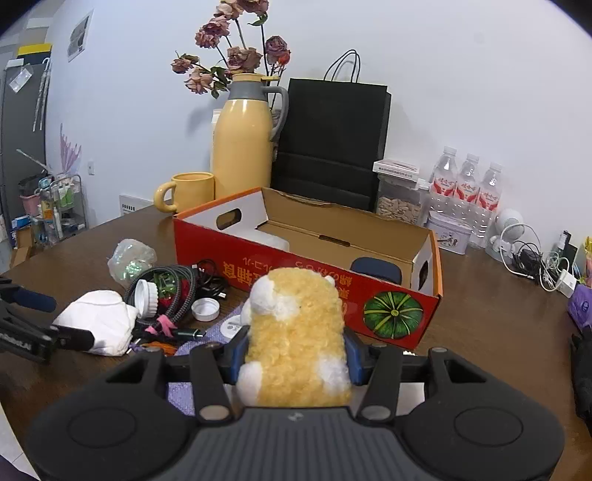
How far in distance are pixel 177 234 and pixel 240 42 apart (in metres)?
0.751

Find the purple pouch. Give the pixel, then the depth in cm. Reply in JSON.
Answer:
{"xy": [181, 392], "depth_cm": 18.6}

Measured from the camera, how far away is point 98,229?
452 mm

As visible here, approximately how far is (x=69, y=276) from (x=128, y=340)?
200mm

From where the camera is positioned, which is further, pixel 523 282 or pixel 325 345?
pixel 523 282

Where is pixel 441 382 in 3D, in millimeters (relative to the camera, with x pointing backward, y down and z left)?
(-66, 33, -41)

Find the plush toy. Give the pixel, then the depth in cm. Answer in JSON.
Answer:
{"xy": [296, 337], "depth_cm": 10.1}

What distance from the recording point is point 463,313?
33.9 centimetres

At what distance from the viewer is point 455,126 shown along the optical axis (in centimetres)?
53.9

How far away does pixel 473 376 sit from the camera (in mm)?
68

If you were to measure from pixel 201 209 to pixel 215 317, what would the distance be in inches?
6.94

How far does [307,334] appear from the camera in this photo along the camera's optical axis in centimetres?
10.3

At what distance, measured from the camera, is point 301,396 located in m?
0.085

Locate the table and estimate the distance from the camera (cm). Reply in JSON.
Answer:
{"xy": [500, 326], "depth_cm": 31.7}

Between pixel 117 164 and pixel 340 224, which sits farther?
pixel 117 164

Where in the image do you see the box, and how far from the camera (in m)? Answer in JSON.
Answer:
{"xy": [392, 296], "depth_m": 0.249}

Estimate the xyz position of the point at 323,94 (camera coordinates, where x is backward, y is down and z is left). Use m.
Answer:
(-0.559, -0.410, -0.063)

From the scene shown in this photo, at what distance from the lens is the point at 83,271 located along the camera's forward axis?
0.319 meters

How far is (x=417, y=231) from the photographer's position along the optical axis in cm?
42.7

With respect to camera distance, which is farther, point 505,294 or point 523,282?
point 523,282

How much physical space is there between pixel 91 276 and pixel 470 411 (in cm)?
42.4
